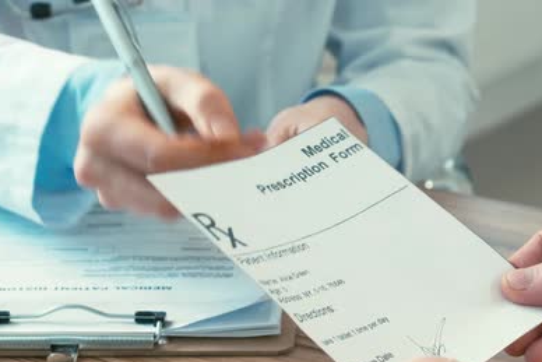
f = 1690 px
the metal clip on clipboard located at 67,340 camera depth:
924 mm.
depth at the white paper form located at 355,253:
885 mm.
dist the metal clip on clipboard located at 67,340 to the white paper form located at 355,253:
170 mm.
